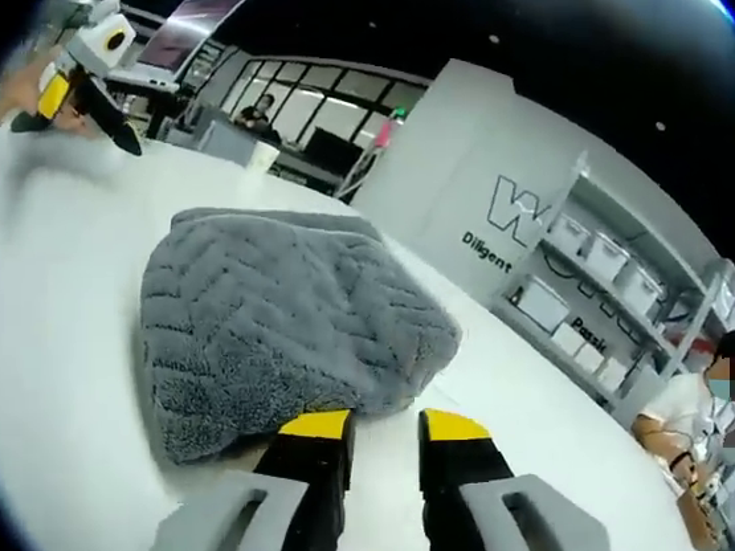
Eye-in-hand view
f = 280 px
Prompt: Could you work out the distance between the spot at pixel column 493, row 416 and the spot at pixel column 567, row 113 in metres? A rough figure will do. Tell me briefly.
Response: Around 2.9 m.

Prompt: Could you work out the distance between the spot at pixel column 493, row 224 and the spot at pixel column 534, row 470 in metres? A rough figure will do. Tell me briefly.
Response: Around 2.4 m.

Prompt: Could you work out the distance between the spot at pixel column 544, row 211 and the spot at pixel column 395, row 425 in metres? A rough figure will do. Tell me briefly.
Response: Around 2.5 m.

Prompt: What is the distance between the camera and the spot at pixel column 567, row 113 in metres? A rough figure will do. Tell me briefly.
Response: Looks like 1.8 m.

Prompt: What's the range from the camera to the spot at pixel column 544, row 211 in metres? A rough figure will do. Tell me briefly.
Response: Somewhere near 2.0 m.

